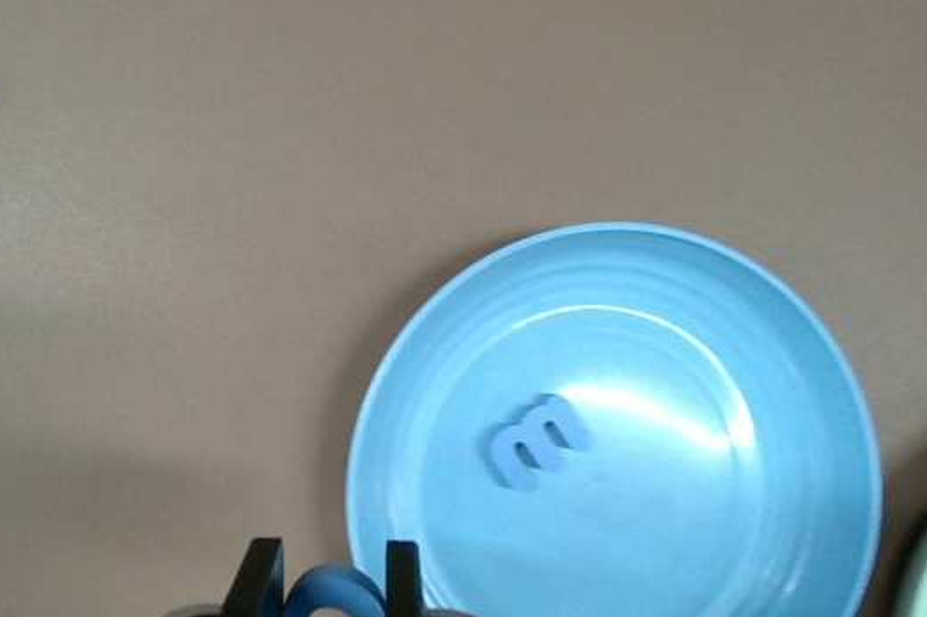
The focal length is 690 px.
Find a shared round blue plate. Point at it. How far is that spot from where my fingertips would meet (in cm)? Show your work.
Where the fingertips would meet: pixel (332, 600), depth ≈ 16.4 cm
Shared round blue plate: pixel (615, 435), depth ≈ 26.7 cm
Forward = object depth - fingertip depth = 26.7 - 16.4 = 10.3 cm
Right of the fingertips ≈ 10.4 cm
Down from the fingertips ≈ -2.6 cm
Straight-line distance = sqrt(forward^2 + right^2 + down^2) = sqrt(10.3^2 + 10.4^2 + (-2.6)^2) = 14.9 cm
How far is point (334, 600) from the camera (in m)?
0.146
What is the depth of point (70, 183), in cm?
26.4
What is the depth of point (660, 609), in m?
0.266
